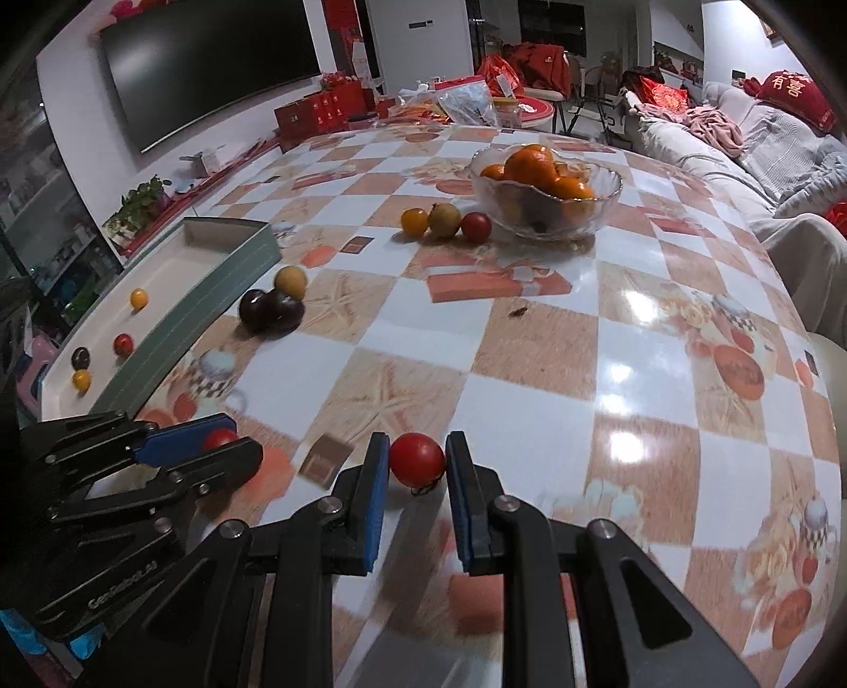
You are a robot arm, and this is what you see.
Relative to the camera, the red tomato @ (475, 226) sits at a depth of 223 millimeters.
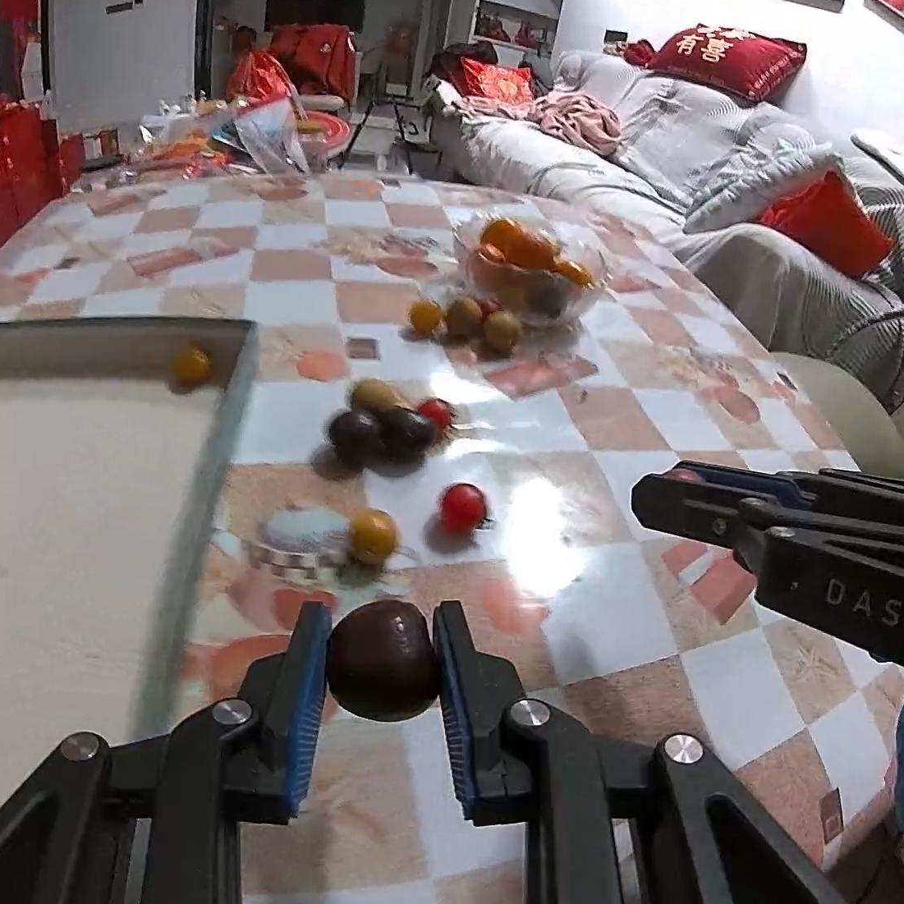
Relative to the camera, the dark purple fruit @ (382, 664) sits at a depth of 104 millimeters.
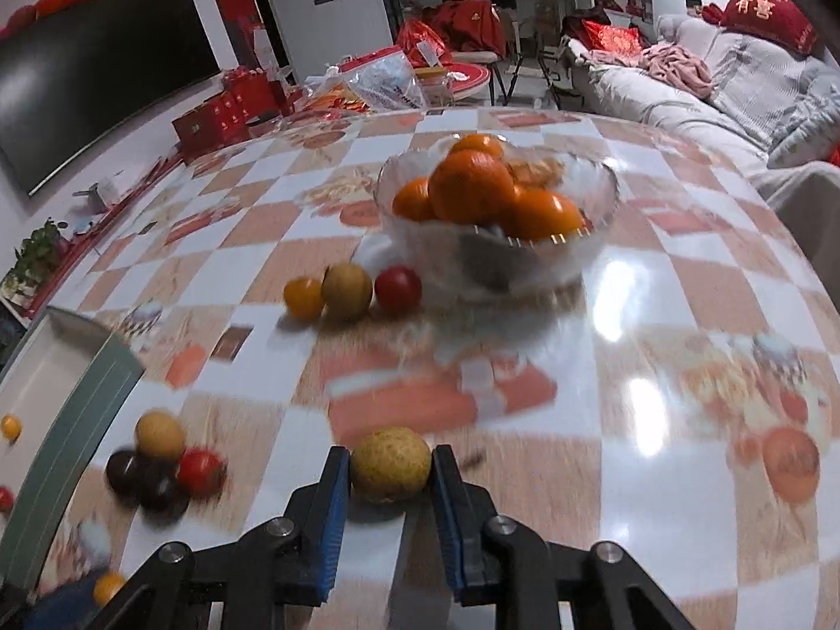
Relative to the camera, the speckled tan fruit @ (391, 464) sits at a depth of 108 millimeters.
